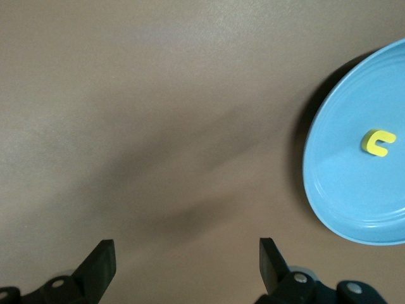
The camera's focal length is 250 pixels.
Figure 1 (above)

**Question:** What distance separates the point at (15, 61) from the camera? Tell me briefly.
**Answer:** I'd say 19.8 centimetres.

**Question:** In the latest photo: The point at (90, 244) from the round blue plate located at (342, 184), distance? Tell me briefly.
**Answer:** That's roughly 26.7 centimetres.

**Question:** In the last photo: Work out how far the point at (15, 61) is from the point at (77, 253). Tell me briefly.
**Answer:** About 19.3 centimetres.

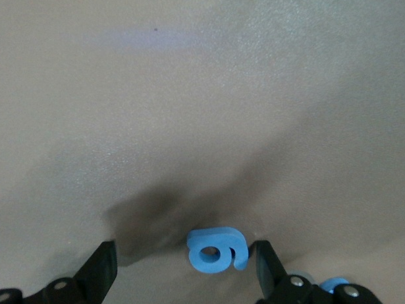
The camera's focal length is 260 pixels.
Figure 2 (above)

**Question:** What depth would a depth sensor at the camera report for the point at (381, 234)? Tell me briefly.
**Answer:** The camera is 14.1 centimetres from the point at (381, 234).

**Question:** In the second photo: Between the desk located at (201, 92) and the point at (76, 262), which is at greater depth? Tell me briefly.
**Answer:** Farther: the point at (76, 262)

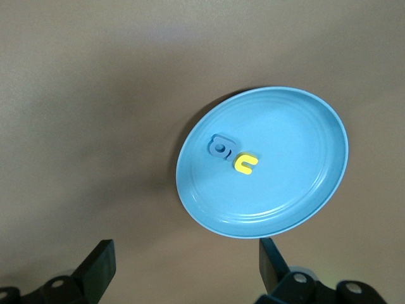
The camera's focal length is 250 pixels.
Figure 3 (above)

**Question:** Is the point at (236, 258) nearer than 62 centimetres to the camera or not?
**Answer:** Yes.

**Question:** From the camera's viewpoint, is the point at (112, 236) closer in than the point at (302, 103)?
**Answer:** No.

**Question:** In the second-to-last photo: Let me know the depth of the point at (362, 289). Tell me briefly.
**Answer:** 9.7 centimetres, roughly.

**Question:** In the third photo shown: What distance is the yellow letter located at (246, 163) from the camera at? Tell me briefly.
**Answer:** Looks like 29.1 centimetres.

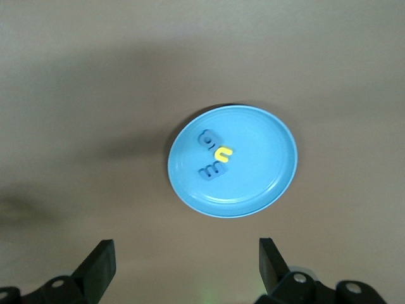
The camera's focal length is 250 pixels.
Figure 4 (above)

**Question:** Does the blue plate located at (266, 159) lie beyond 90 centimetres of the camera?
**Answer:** No.

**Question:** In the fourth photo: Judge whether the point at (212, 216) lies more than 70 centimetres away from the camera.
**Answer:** No.

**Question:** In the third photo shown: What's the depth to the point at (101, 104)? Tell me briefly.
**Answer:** Its depth is about 24.8 centimetres.

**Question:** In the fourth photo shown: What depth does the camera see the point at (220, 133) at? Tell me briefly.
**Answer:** Estimated at 37.1 centimetres.

